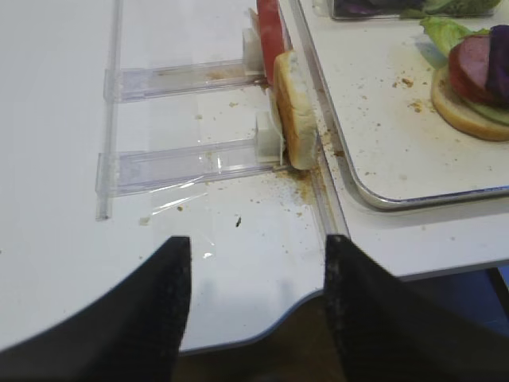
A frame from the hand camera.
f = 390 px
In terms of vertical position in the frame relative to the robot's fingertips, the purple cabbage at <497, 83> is further up.
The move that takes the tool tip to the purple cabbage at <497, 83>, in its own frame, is 0.189 meters to the right, 0.023 meters up and 0.205 meters forward.
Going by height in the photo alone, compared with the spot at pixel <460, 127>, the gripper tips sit lower.
